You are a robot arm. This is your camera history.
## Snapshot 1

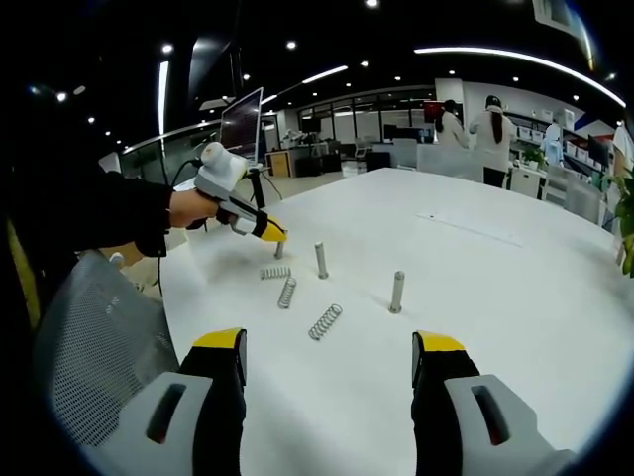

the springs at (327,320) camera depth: 9.7 in.
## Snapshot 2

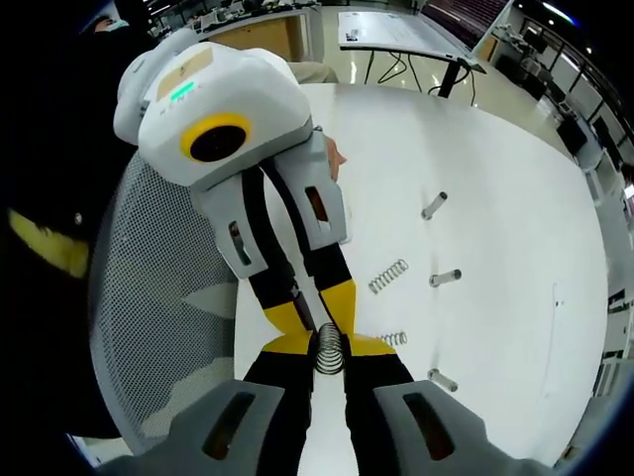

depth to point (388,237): 10.4 in.
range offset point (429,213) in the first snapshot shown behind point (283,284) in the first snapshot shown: 7.1 in.
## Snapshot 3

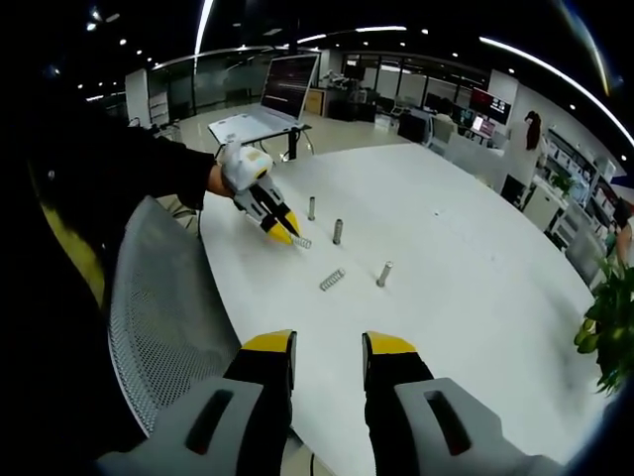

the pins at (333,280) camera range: 14.6 in.
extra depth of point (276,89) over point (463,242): 5.4 in.
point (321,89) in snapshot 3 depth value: 160.2 in.
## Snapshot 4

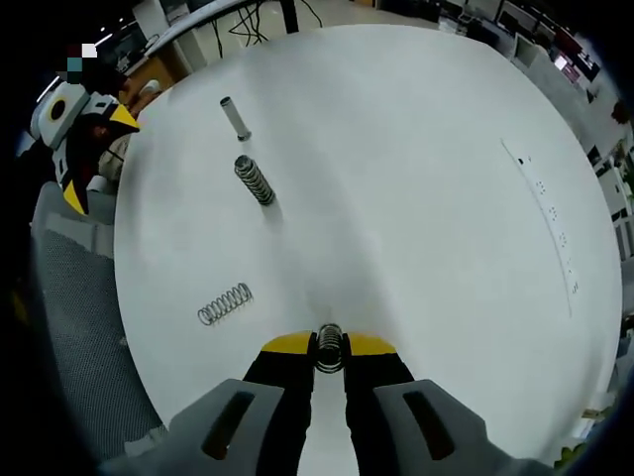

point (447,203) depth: 6.8 in.
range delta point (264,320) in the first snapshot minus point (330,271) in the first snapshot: -3.4 in.
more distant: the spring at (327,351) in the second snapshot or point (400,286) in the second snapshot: Point (400,286) in the second snapshot.
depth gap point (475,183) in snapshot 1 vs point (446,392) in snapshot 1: 27.9 in.
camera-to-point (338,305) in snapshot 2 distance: 4.7 in.
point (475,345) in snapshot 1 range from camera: 6.8 in.
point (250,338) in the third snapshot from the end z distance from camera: 9.2 in.
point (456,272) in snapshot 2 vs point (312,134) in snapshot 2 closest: Point (312,134) in snapshot 2.
